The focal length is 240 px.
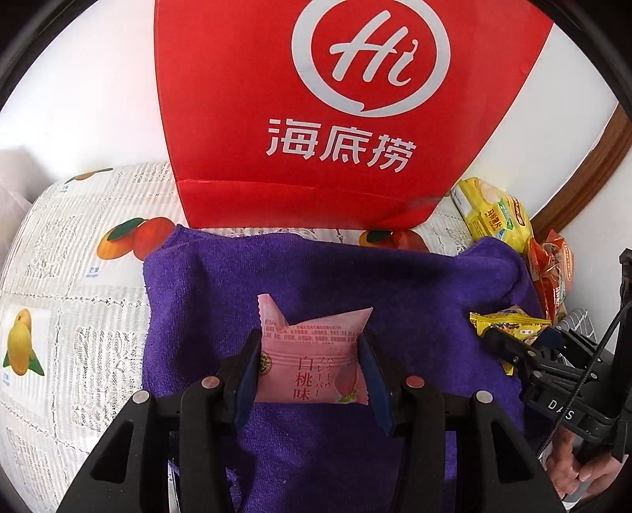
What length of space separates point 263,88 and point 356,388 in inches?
6.17

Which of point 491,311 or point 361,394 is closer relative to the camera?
point 361,394

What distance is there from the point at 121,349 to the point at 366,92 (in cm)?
22.2

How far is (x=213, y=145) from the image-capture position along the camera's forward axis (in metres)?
0.123

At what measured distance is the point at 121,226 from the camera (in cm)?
17.2

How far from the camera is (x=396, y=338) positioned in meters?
0.167

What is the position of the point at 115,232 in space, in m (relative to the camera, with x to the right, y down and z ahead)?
(-0.181, -0.038, 0.167)

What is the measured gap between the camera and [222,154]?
0.131 meters

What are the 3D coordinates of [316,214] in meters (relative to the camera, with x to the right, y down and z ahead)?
(0.004, -0.047, 0.190)

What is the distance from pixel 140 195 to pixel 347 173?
0.671 feet

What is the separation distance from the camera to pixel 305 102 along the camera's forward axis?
0.346 feet

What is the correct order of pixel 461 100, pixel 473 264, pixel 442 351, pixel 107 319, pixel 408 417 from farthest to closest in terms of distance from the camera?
pixel 473 264 > pixel 442 351 > pixel 107 319 > pixel 461 100 > pixel 408 417

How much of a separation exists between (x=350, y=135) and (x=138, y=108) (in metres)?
0.230

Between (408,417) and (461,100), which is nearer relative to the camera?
(408,417)

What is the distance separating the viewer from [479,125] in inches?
4.52

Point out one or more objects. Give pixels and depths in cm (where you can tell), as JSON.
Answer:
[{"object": "red paper bag", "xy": [292, 118], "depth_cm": 11.4}, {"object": "pink peach-flavour packet", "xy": [312, 355], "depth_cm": 10.1}, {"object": "fruit-print table", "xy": [59, 245]}, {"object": "purple towel", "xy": [221, 284], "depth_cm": 14.3}]

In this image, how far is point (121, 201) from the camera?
0.612ft

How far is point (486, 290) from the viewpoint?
0.663 feet
